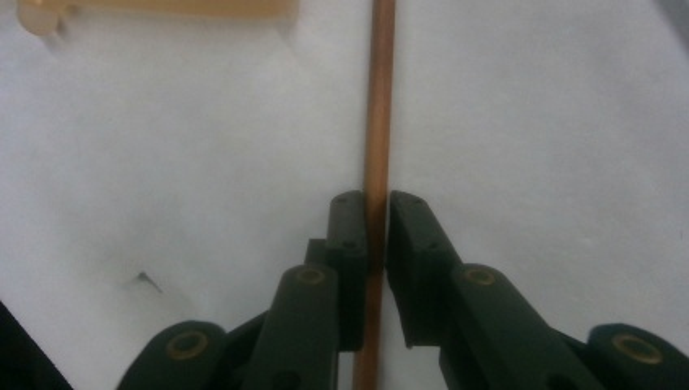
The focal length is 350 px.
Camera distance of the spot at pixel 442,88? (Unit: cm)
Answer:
10.5 centimetres
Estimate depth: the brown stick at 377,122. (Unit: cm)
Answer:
10.4 centimetres
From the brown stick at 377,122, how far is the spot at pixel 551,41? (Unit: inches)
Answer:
2.2 inches
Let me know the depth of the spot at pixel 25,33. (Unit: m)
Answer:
0.107 metres
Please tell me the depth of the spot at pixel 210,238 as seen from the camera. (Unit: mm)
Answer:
112 millimetres
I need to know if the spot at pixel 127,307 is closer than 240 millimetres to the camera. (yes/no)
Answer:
yes
